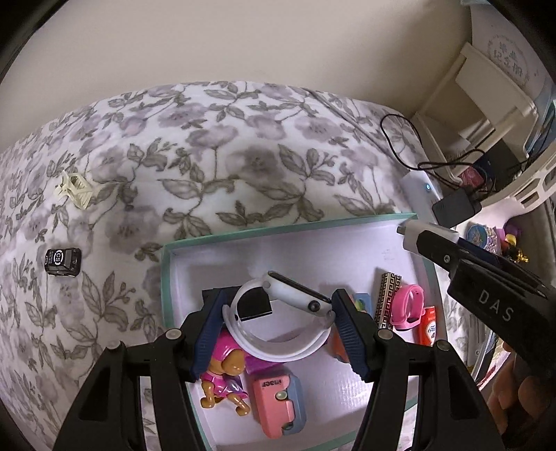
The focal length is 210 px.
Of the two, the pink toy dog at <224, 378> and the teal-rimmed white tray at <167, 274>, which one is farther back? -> The teal-rimmed white tray
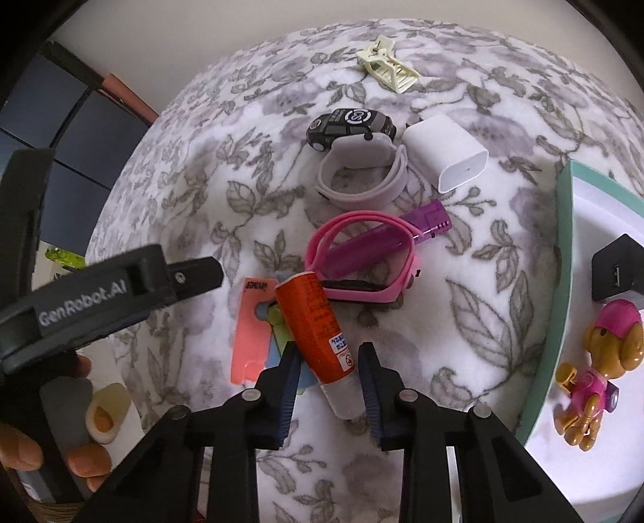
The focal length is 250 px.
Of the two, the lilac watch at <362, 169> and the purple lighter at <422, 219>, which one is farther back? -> The lilac watch
